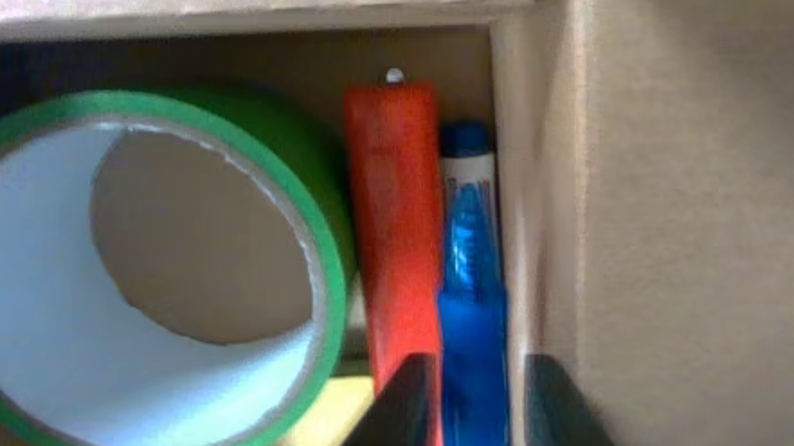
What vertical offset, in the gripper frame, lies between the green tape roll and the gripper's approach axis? That's 0.046 meters down, gripper frame.
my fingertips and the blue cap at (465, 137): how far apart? approx 0.081 meters
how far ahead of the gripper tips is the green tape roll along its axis Something like 0.038 meters.
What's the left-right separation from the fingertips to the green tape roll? 0.088 meters left to line up with the green tape roll.
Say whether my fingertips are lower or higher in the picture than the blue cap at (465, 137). In the picture, the fingertips appear lower than the blue cap at (465, 137).
